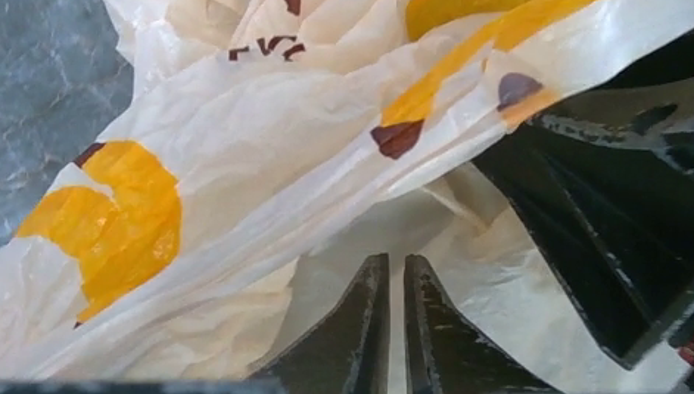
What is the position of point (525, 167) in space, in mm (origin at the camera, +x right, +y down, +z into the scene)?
(43, -7, 151)

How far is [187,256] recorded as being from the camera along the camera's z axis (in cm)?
12.1

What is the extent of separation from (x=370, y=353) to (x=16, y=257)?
0.266 feet

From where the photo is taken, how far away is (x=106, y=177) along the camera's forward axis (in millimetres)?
132

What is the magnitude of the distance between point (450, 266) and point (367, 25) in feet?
0.268

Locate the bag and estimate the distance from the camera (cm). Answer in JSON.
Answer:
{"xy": [257, 132], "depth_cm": 12.6}

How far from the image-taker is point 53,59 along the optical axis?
20.2 cm

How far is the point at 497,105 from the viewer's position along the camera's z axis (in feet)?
0.307

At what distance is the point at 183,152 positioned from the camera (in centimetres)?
12.9

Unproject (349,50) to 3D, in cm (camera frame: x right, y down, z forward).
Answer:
(0.1, -3.1, 13.5)

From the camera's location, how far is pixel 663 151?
0.326ft

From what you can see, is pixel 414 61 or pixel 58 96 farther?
pixel 58 96

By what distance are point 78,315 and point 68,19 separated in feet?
0.375

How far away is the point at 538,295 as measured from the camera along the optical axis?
0.644 feet

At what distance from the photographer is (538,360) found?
19.7 centimetres

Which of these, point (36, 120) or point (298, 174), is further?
point (36, 120)

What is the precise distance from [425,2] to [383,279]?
62mm

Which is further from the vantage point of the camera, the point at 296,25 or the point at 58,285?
the point at 296,25
